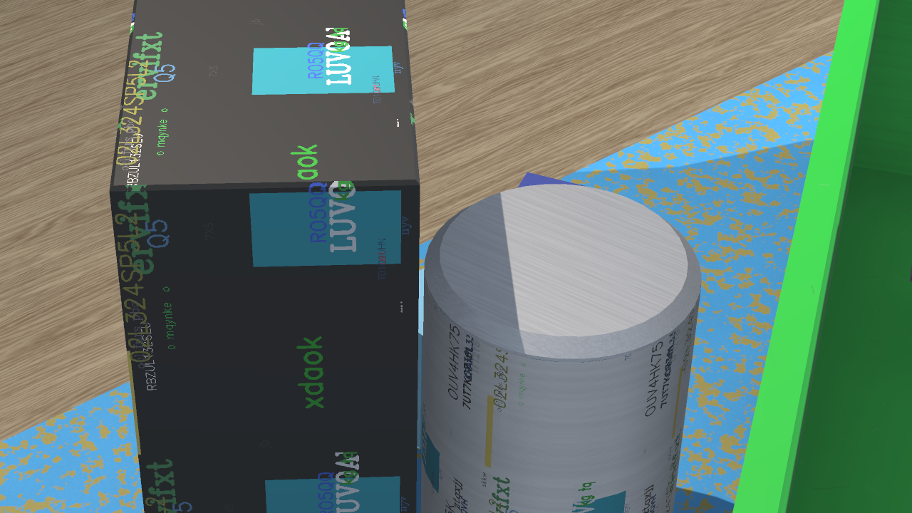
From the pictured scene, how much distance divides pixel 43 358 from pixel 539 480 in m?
1.20

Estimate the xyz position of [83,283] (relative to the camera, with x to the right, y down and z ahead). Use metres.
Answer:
(-0.332, 0.024, 1.739)

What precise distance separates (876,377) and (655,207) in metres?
0.12

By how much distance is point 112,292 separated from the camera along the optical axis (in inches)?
68.13

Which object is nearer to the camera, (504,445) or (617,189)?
(504,445)

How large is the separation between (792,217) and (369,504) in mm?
331

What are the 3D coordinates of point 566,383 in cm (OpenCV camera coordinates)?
(2.8, 3.2, 49.6)

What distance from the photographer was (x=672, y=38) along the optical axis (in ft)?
6.86

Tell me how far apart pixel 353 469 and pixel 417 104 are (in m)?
1.57

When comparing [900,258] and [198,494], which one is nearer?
[198,494]

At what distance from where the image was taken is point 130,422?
624 mm

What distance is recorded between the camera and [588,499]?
20.58 inches

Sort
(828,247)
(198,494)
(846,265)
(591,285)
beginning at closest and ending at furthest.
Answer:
(828,247), (198,494), (591,285), (846,265)

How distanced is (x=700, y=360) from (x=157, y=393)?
0.945ft

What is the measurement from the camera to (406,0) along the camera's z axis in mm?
2142

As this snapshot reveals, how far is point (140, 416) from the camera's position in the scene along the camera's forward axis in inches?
16.08

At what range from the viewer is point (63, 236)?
1.79m

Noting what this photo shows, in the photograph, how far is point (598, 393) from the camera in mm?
499

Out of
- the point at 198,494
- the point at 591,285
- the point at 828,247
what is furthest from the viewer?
the point at 591,285

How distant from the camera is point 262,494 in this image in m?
0.42

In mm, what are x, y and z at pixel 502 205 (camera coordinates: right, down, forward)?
(13, -14, 535)

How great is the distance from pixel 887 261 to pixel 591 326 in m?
0.23

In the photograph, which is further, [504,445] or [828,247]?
[504,445]
